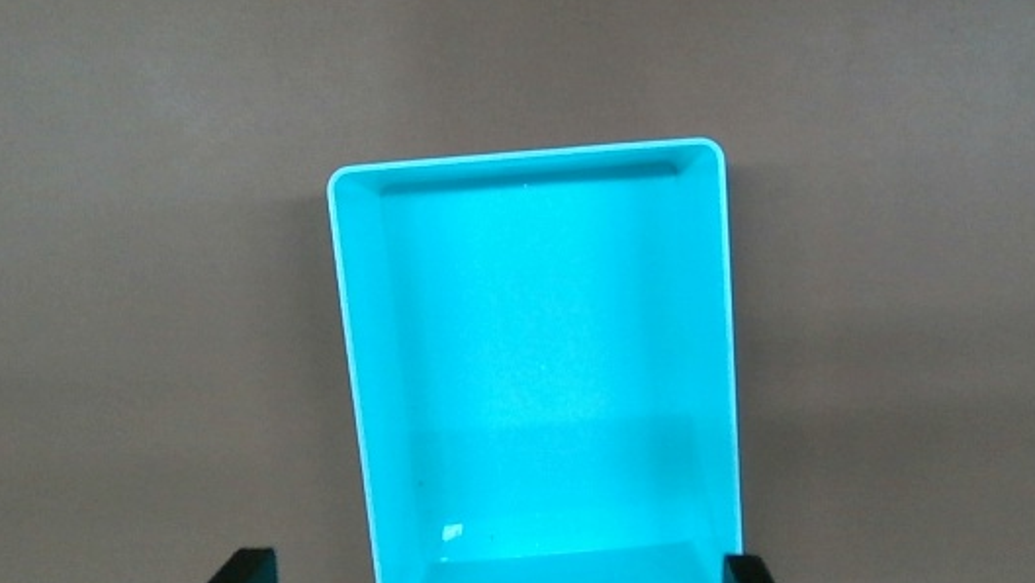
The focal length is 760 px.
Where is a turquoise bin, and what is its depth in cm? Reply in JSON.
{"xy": [537, 296], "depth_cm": 56.5}
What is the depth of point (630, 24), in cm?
54.1
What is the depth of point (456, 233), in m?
0.558
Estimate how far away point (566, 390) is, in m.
0.575
